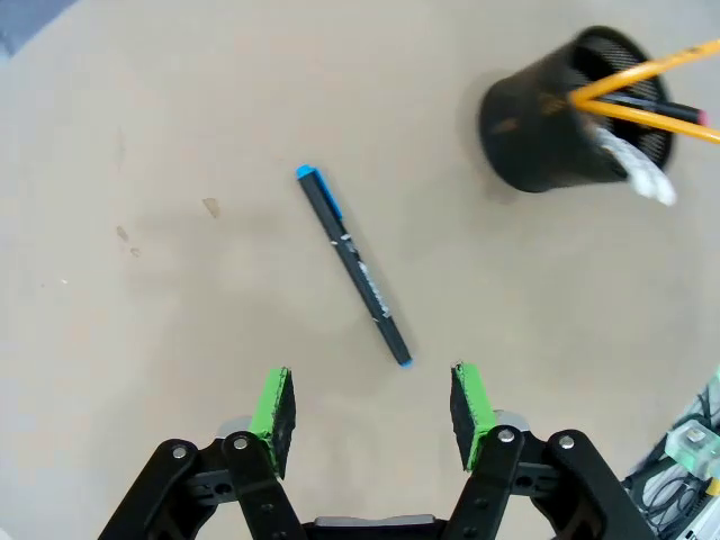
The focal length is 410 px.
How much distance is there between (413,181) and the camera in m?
0.24

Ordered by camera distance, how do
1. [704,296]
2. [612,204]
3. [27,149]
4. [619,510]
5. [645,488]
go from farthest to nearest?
1. [645,488]
2. [704,296]
3. [612,204]
4. [27,149]
5. [619,510]

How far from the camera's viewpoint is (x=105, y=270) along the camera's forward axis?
21.3 centimetres

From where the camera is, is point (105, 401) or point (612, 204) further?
point (612, 204)

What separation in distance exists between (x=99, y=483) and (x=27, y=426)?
2.72 inches

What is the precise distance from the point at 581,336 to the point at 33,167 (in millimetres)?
401

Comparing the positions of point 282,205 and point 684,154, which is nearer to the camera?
point 282,205

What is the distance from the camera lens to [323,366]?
24.2 cm

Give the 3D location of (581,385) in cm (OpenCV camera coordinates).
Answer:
(17.4, 8.6, 28.0)

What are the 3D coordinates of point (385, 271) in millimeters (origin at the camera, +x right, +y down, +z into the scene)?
(15, -2, 242)

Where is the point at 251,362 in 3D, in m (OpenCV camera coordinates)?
(-0.065, 0.052, 0.235)

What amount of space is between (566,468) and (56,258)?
27.6 centimetres

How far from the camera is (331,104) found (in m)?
0.23

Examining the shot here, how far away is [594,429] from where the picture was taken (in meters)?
0.29

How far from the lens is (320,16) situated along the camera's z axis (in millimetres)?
217

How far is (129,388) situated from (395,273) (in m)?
0.18

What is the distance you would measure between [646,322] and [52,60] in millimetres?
495

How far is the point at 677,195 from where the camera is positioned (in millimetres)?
281

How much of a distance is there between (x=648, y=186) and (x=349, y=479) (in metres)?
0.25

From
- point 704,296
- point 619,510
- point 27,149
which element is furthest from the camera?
point 704,296

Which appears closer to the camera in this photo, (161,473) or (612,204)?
(161,473)

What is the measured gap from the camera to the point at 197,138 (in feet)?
0.70

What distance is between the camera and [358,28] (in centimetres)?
22.2
